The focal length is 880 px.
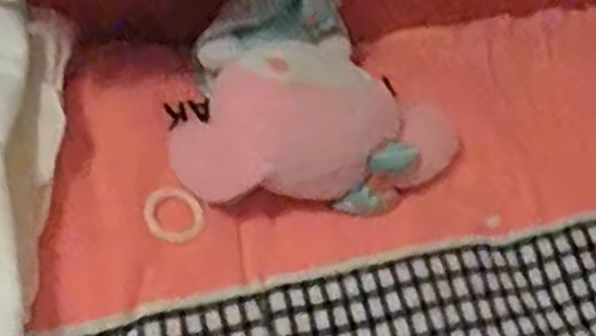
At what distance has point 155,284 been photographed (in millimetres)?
687

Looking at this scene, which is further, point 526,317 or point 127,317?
point 526,317

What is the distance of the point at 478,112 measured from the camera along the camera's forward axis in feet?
2.830

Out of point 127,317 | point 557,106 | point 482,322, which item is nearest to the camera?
point 127,317

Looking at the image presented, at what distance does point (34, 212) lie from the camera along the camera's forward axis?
0.668 m

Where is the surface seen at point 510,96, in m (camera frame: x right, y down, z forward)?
(0.210, -0.071, 0.881)

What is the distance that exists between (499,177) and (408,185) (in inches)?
3.61

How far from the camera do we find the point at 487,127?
852 mm

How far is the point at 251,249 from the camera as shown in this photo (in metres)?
0.735

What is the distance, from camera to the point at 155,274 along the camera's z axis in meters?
0.690

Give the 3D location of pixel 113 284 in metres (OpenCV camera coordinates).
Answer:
(-0.142, 0.089, 0.676)

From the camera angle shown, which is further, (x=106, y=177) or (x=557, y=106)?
(x=557, y=106)

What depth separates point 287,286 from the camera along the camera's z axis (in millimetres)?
725

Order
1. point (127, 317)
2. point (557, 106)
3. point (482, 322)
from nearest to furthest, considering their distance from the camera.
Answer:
1. point (127, 317)
2. point (482, 322)
3. point (557, 106)

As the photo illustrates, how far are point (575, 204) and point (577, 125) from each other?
3.62 inches

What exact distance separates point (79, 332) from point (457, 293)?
311 mm

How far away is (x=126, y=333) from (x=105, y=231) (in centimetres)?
8.2

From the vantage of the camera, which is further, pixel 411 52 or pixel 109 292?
pixel 411 52

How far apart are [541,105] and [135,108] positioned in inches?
15.66

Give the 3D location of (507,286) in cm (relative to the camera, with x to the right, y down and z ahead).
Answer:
(18.0, 10.2, 76.4)

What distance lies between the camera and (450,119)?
0.845m

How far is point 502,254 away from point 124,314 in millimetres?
334

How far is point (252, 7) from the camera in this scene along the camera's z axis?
2.642 feet
